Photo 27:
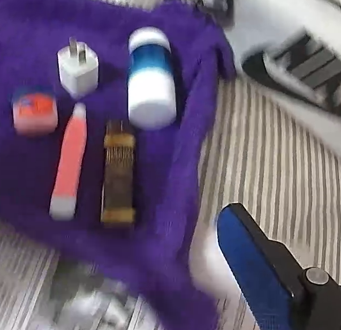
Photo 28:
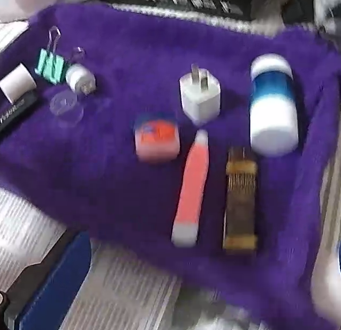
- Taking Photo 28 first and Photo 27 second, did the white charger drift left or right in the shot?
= left
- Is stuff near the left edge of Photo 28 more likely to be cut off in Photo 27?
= yes
